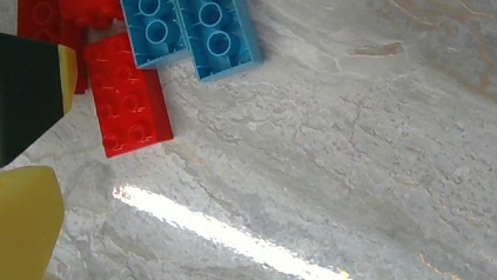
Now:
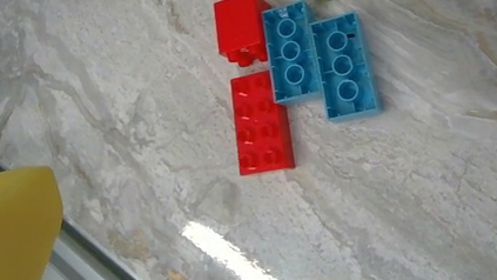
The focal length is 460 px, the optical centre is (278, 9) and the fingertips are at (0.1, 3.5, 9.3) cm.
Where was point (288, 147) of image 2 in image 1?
[161, 116]
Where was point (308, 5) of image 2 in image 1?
out of view
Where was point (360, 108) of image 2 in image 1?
[235, 62]
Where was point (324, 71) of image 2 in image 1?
[192, 23]
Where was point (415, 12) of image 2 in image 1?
out of view
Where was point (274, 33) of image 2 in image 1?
out of view
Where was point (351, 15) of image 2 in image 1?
out of view
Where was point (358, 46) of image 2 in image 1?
out of view
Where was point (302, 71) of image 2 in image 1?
[165, 26]
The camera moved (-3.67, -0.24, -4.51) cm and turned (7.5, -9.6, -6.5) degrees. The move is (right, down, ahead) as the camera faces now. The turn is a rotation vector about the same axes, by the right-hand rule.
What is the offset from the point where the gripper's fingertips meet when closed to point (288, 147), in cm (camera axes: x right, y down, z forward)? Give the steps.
Match in image 1: (161, 116)
Lens distortion: small
Corrected for the turn = (161, 116) rotated by (-7.5, 9.6, 6.5) degrees = (223, 168)
Shift in x = 223 - 288 = -65 px
Pixels from centre = 223 - 278 = -55 px
Depth = (focal length * move right - pixels from centre * move ahead) / shift = (460 * (-3.67) - (-55) * (-4.51)) / (-65) = (-1688.2 - 248.05) / (-65) = -1936.25 / (-65) = 29.8 cm
Right of the camera = (x - centre x) * depth / focal length = (288 - 278) * 29.8 / 460 = 0.6 cm
Down from the camera = (y - centre y) * depth / focal length = (147 - 9) * 29.8 / 460 = 8.9 cm
From the fingertips = (right, down, depth) - fingertips = (0.6, 8.9, 29.8) - (0.1, 3.5, 9.3) = (0.5, 5.4, 20.5) cm
Is that point where the fingertips would close? no
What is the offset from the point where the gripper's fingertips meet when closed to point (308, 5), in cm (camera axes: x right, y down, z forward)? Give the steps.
Match in image 1: out of view, so can't triangulate
Estimated depth: about 31.3 cm
Right of the camera = (x - centre x) * depth / focal length = (308 - 278) * 31.3 / 460 = 2.0 cm
Down from the camera = (y - centre y) * depth / focal length = (5 - 9) * 31.3 / 460 = -0.3 cm
From the fingertips = (right, down, depth) - fingertips = (2.0, -0.3, 31.3) - (0.1, 3.5, 9.3) = (1.9, -3.8, 22.0) cm
Is that point where the fingertips would close? no
